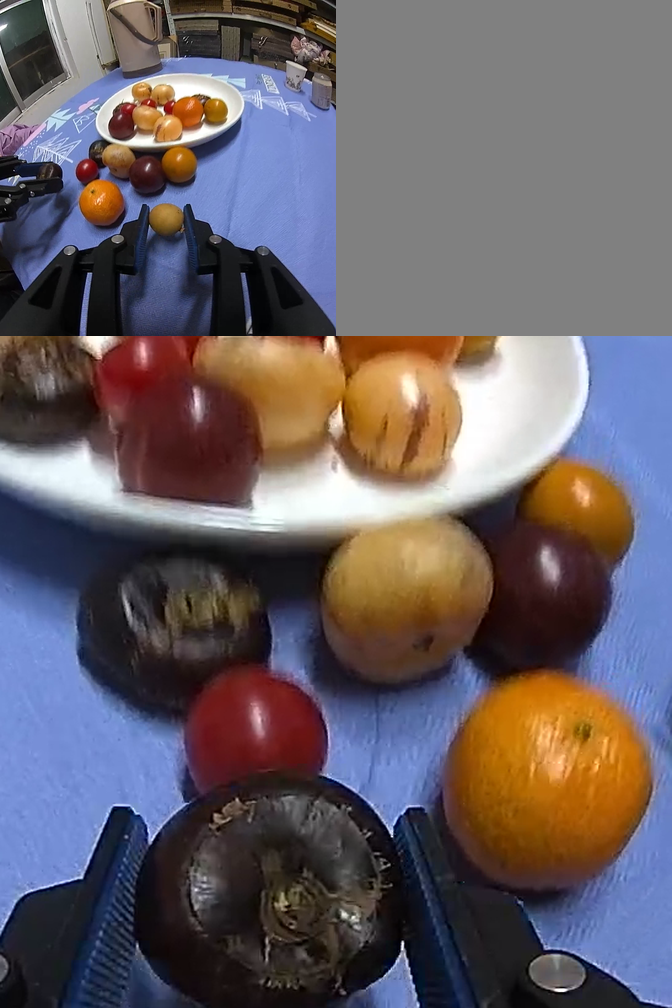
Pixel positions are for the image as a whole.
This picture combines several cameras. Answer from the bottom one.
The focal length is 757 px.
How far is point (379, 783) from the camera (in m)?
0.177
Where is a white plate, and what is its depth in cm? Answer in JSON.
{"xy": [527, 416], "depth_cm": 24.6}
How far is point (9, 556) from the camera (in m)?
0.209
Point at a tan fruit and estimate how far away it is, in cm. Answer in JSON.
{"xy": [407, 600], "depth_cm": 16.6}
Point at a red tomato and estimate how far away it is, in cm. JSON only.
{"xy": [257, 730], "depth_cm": 15.4}
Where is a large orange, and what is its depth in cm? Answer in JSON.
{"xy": [548, 781], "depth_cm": 14.1}
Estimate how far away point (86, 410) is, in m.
0.222
